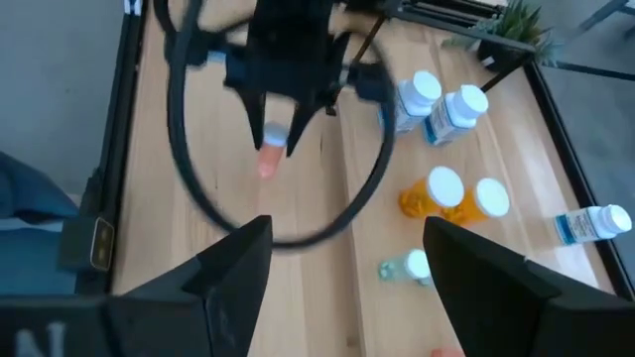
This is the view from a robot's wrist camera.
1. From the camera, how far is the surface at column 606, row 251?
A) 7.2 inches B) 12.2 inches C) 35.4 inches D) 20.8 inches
D)
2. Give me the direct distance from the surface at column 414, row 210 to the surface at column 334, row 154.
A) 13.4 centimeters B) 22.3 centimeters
A)
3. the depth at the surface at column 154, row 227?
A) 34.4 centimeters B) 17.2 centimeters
A)
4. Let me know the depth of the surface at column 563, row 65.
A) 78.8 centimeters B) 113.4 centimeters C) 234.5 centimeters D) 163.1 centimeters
C)
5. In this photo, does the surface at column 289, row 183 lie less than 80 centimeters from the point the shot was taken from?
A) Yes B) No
A)
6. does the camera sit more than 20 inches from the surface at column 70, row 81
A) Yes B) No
A)
